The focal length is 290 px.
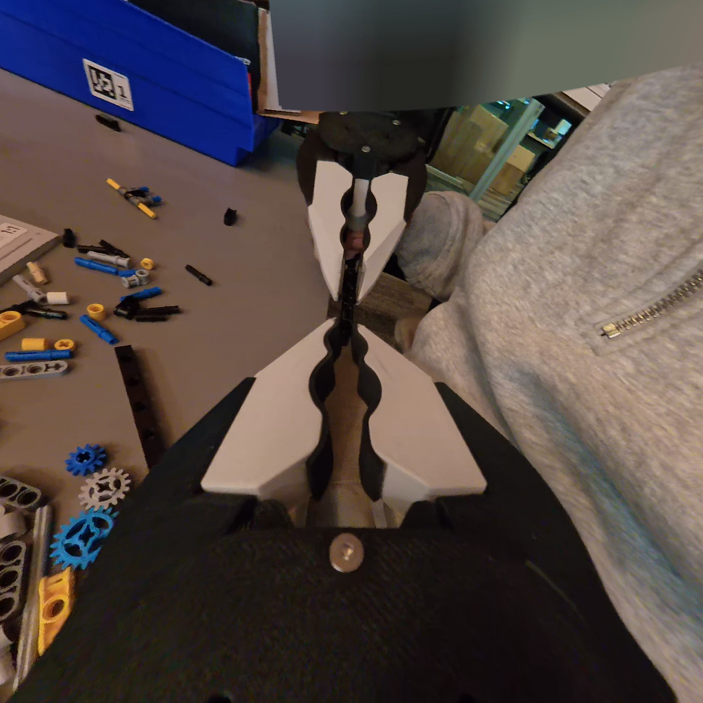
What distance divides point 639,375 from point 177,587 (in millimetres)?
172

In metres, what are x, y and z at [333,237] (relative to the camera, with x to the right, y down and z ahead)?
(-0.011, -0.070, 0.181)

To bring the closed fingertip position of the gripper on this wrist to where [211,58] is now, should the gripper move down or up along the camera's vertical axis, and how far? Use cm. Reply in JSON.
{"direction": "up", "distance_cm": 26.6}

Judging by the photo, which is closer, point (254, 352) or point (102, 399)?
point (102, 399)

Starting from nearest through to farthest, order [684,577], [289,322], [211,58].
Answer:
1. [684,577]
2. [289,322]
3. [211,58]

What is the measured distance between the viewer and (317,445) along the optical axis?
74mm

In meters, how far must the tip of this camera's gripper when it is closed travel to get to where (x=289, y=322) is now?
0.099

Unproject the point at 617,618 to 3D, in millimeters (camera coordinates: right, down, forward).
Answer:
(42, 42, 46)

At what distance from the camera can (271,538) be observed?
0.052 metres

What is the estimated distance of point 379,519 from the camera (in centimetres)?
16.7

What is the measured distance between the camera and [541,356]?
15.2 centimetres

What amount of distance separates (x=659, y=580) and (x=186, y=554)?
0.159 metres

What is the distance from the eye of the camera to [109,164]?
277mm

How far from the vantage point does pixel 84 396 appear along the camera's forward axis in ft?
0.498

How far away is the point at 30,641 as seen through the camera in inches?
3.83

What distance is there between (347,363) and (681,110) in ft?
0.771

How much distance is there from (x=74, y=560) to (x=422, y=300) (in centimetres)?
34.5

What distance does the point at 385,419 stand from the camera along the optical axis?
0.081 meters

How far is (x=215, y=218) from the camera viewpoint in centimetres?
28.6

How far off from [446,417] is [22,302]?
22.9 cm

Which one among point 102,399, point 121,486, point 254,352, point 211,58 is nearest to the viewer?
point 121,486

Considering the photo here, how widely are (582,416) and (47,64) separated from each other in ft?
1.801

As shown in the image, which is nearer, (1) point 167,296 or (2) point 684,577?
(2) point 684,577

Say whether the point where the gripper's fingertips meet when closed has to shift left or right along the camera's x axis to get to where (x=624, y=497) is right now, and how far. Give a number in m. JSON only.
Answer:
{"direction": "right", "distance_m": 0.107}

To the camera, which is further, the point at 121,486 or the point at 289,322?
the point at 289,322

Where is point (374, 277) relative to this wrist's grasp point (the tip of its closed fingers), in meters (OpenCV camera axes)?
(0.014, -0.031, 0.028)

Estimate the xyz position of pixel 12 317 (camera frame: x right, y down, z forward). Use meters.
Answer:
(-0.180, -0.018, 0.157)
